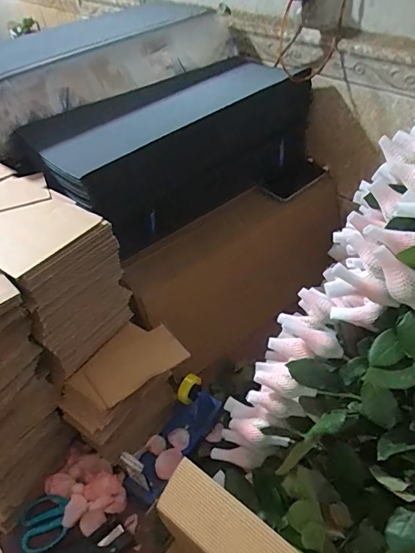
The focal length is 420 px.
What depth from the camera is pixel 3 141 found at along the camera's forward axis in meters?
0.705

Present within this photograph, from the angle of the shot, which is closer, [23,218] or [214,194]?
[23,218]

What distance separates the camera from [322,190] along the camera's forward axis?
37.30 inches

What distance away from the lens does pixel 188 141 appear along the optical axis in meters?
0.724

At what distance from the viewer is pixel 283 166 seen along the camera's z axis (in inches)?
38.31

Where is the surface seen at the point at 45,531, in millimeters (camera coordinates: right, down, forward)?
(-251, 395, 649)

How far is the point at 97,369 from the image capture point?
635mm

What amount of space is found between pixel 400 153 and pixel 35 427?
2.072ft

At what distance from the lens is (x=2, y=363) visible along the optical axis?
0.548m

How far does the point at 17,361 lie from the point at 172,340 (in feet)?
0.765

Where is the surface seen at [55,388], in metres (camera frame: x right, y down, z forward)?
(-0.232, 0.171, 0.641)

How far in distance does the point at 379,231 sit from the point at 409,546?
1.189ft

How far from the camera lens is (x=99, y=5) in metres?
1.323

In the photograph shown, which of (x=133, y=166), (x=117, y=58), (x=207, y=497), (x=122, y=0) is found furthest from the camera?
(x=122, y=0)

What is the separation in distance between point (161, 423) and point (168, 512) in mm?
230

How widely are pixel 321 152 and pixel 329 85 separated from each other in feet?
0.502

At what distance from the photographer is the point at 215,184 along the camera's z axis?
2.787 feet

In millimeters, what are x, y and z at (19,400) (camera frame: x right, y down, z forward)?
(-265, 175, 592)

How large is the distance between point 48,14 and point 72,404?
150.9cm

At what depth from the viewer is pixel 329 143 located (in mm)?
952

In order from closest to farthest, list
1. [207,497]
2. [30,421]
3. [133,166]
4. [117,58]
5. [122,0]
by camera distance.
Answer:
[207,497] < [30,421] < [133,166] < [117,58] < [122,0]

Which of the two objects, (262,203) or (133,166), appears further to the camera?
(262,203)

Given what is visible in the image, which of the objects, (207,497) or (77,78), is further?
(77,78)
